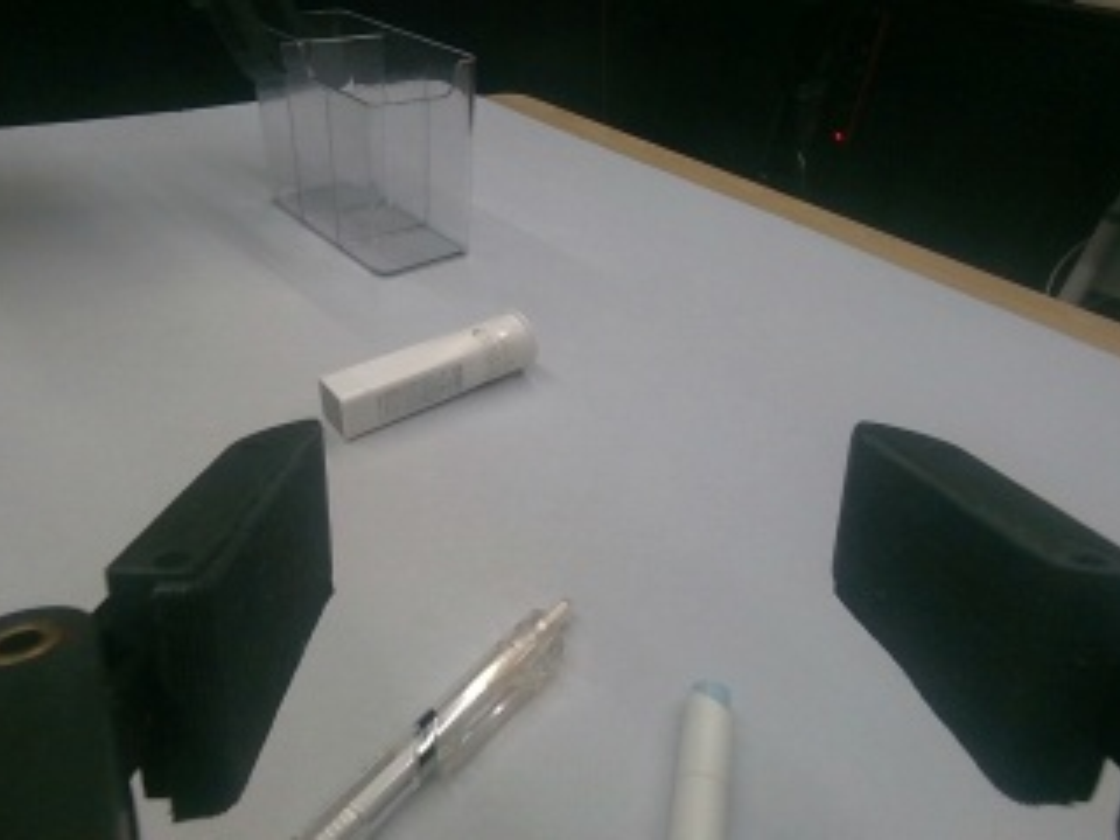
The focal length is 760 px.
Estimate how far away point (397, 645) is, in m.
0.214
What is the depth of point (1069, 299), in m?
1.469
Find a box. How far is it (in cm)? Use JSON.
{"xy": [372, 148], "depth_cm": 35.7}
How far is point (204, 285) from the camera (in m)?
0.373
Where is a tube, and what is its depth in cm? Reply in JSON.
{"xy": [428, 372], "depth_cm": 29.3}
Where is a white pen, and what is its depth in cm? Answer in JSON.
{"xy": [701, 757], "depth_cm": 18.1}
